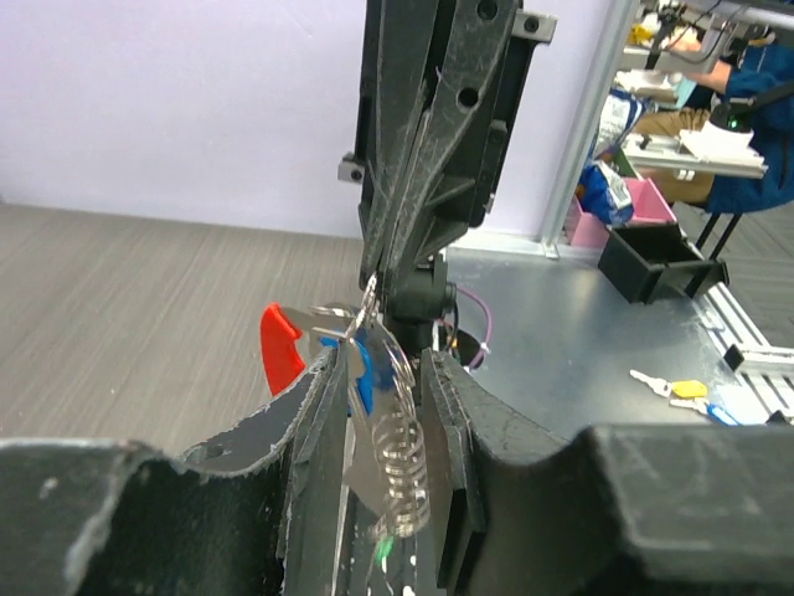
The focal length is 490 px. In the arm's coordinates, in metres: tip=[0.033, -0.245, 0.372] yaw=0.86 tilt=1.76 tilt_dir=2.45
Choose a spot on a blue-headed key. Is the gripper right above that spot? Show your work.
Blue-headed key: pixel (366, 379)
Spot straight below the gripper: below the picture
Gap right in the picture ≈ -0.006 m
Gap up in the picture ≈ 0.020 m
Picture right, in the arm's axes = (cos(yaw), sin(yaw)) = (cos(0.86), sin(0.86)) = (0.652, 0.758)
Picture up, in the arm's axes = (-sin(yaw), cos(yaw)) = (-0.758, 0.652)
Move = gap right × picture right + gap up × picture up = -0.006 × (0.652, 0.758) + 0.020 × (-0.758, 0.652) = (-0.019, 0.008) m
Target = tip + move = (0.033, -0.245) + (-0.019, 0.008) = (0.014, -0.237) m
Distance to move = √((-0.019)² + 0.008²) = 0.021 m
Lined up (within 0.02 m)? 0.021 ≥ 0.02, so no
